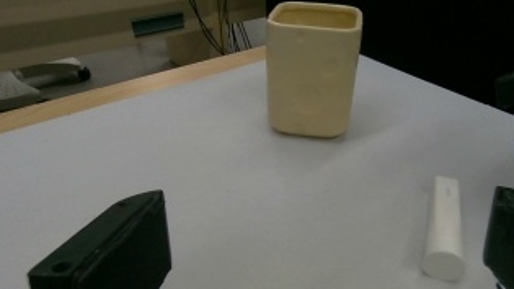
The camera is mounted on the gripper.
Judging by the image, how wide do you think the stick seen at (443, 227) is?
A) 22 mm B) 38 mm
A

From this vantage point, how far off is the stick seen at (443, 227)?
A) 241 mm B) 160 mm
A

